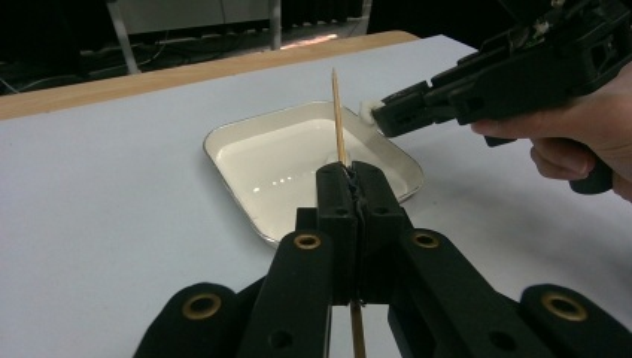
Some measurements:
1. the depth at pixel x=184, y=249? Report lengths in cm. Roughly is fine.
Pixel x=184, y=249 sits about 22 cm away.
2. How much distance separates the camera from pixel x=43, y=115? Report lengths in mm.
The camera is 322 mm from pixel x=43, y=115.
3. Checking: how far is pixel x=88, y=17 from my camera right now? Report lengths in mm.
Looks like 1588 mm.
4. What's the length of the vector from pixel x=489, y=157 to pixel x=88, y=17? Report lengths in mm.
approx 1974 mm
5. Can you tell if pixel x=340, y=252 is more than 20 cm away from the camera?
No.
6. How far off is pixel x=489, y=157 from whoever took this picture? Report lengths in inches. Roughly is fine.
13 in or so.
